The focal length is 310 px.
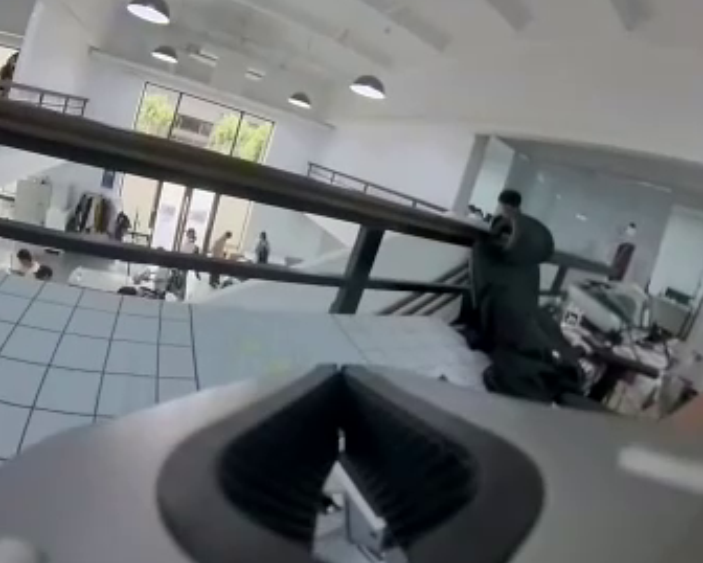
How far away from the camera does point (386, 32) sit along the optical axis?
3960 millimetres

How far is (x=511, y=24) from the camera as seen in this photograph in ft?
9.46

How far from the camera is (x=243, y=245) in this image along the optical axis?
252.98 inches

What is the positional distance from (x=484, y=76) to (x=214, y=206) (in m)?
5.49

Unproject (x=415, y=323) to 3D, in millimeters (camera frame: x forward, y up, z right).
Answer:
(786, -105, 156)

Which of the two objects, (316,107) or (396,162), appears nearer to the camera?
(396,162)

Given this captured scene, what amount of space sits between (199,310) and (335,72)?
6288 millimetres

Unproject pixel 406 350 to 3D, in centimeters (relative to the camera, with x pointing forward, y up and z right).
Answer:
(65.1, -14.2, 11.2)

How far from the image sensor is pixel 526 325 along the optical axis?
2.148 ft

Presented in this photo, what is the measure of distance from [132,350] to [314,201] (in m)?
0.45

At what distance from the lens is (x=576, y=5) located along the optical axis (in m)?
2.19

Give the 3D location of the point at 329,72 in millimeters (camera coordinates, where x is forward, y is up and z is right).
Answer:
(5273, 4085, -395)

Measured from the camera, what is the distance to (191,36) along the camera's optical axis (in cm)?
433.4

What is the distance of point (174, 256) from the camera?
1.978 ft

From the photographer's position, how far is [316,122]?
5.59 meters

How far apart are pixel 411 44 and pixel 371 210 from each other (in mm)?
5063

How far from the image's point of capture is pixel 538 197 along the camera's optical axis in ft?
14.84

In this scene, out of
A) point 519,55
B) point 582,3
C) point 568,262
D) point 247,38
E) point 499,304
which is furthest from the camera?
point 247,38

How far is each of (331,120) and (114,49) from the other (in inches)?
182.06

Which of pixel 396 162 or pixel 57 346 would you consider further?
pixel 396 162

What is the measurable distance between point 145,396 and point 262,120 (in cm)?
627.2

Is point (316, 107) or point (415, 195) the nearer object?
point (415, 195)

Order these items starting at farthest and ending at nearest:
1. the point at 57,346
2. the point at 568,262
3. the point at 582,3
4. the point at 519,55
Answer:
the point at 519,55
the point at 582,3
the point at 568,262
the point at 57,346
